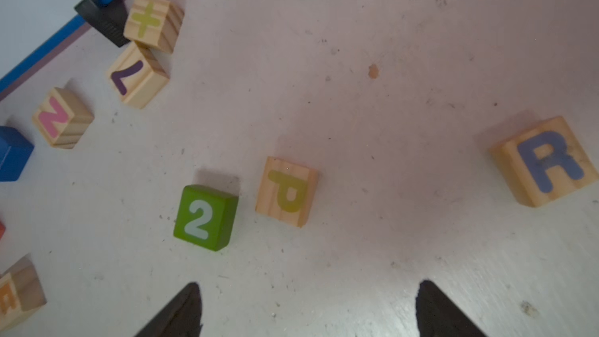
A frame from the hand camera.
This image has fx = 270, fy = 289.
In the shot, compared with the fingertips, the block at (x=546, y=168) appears higher.
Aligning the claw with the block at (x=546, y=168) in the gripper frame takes 108 millimetres to the right and 22 millimetres up.
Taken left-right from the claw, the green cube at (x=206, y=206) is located 66 millimetres to the left.
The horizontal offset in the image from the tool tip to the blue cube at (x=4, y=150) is 237 millimetres to the left.
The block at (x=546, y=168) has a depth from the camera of 125 millimetres.
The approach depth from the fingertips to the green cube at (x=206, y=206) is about 65 millimetres.
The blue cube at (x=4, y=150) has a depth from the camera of 202 millimetres.
